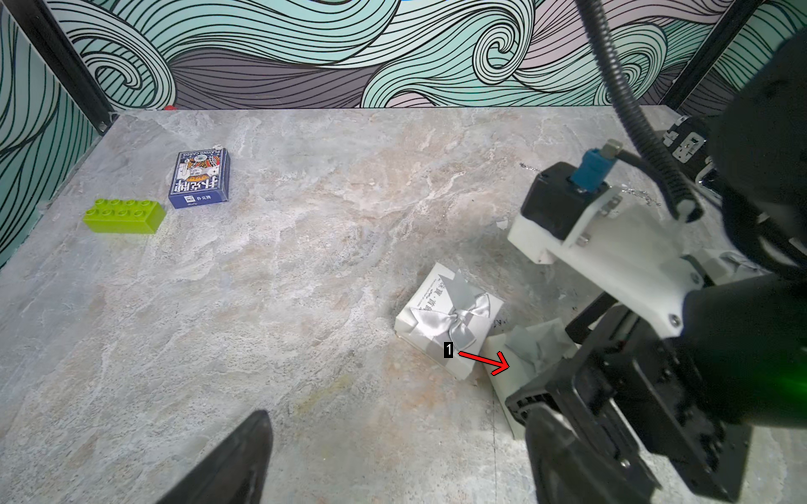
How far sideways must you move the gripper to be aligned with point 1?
Right: 9.0 cm.
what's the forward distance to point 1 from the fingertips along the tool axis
Roughly 11.0 cm.
